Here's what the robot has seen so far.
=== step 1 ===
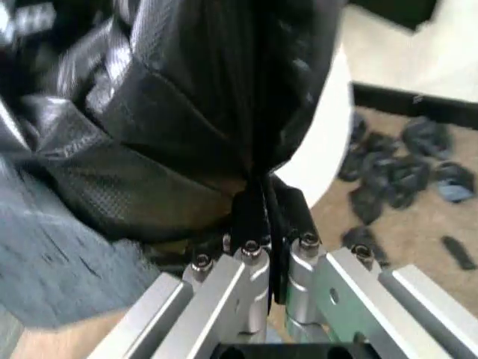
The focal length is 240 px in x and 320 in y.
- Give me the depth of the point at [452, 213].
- 40.9 centimeters
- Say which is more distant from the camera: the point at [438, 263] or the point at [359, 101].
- The point at [359, 101]
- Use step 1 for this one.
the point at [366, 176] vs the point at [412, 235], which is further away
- The point at [366, 176]
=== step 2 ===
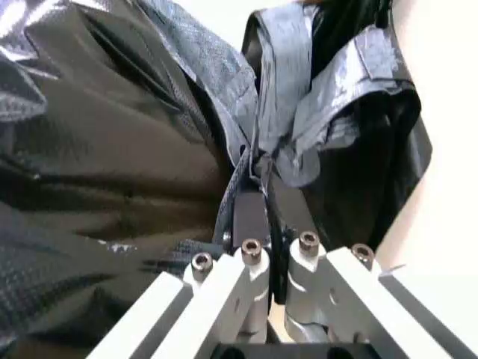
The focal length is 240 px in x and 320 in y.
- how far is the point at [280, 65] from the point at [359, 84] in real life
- 9.2 centimeters
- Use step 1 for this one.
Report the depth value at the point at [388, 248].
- 43.4 centimeters
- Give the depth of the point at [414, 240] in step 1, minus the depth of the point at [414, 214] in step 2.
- 11.6 centimeters
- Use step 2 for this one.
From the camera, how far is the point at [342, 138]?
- 25.9 centimeters
